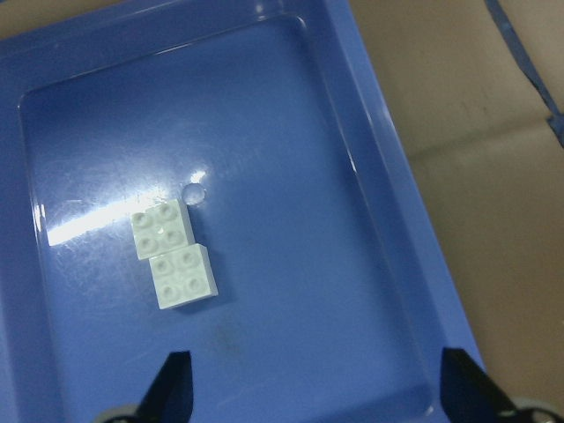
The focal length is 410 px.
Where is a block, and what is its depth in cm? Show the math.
Position in the image: (182, 277)
Opposite edges: (175, 249), (189, 302)
Size in the image = √((189 - 175)² + (302 - 249)²) = 55 px
True size ≈ 3.2 cm
Depth = focal length · true size / size in the image = 410 · 3.2 / 55 = 23.9 cm
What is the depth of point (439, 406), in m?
0.232
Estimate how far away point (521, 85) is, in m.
0.277
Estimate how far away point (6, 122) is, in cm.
28.5
